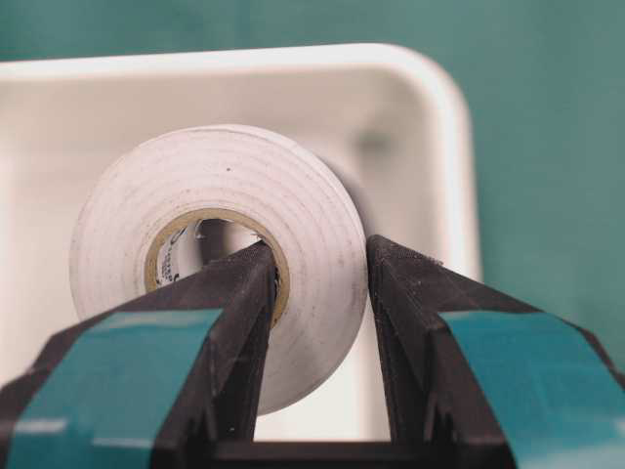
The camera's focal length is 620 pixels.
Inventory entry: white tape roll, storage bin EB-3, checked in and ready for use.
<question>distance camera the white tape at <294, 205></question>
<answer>The white tape at <294, 205> sits about 14.0 cm away.</answer>
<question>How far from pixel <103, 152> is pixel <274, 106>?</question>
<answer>roughly 8.3 cm</answer>
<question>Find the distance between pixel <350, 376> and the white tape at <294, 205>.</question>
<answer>My estimate is 13.2 cm.</answer>
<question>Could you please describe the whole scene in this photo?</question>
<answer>A gripper with two dark fingers, each with a teal band, is positioned around one side of a roll of white tape. The roll is above a white tray with rounded corners, which rests on a green surface. The background is somewhat blurred.</answer>
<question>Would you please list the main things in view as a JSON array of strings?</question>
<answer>["roll of white tape", "white tray", "green surface", "two dark gripper fingers with teal bands"]</answer>
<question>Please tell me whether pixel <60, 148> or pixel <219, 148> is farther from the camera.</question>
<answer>Pixel <60, 148> is the farther one.</answer>
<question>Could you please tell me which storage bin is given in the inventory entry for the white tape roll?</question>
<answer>The storage bin given is EB-3.</answer>
